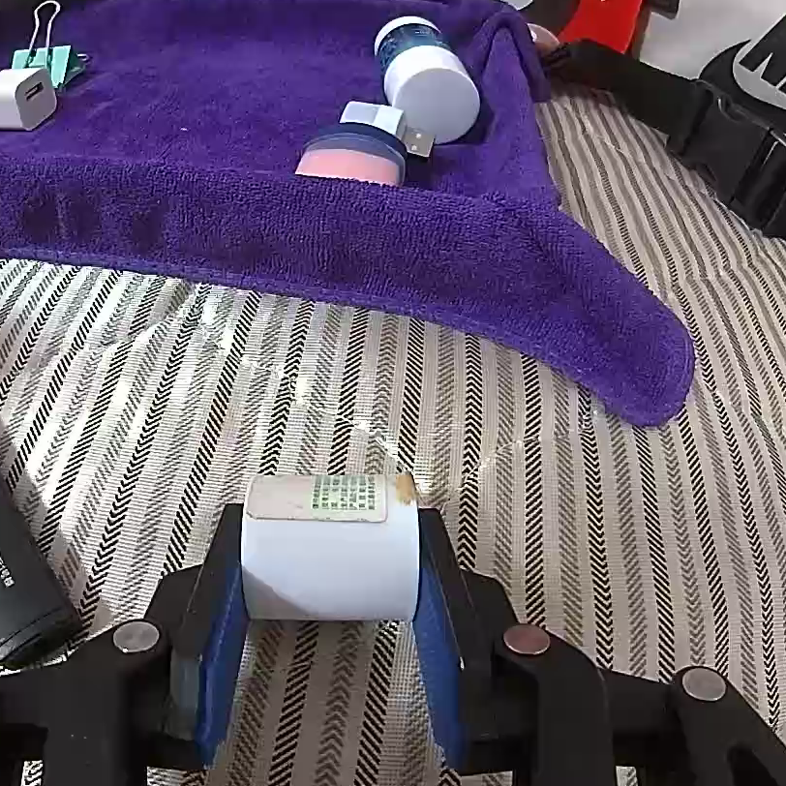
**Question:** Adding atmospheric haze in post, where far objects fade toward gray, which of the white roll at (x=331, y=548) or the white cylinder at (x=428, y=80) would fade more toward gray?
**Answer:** The white cylinder.

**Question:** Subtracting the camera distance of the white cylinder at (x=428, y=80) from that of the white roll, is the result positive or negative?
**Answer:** Negative.

